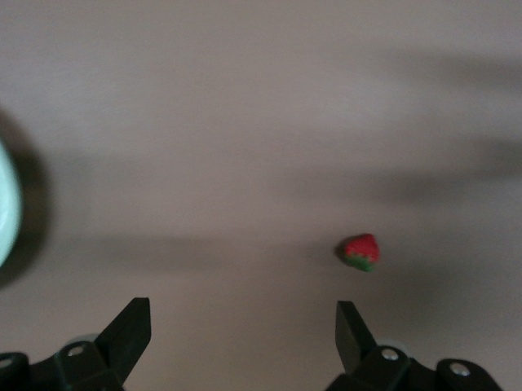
How would the gripper need to translate, in its own coordinates, for its tips to touch the pale mint-green plate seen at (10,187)? Round it. Say it as you would aloud. Answer: left: twenty centimetres, up: six centimetres, forward: ten centimetres
Is the small red strawberry leftwards compared to the claw? (Y/N) Answer: N
I need the approach-axis distance from the fingertips to the small red strawberry. Round it. Say it as you would aloud. Answer: fourteen centimetres
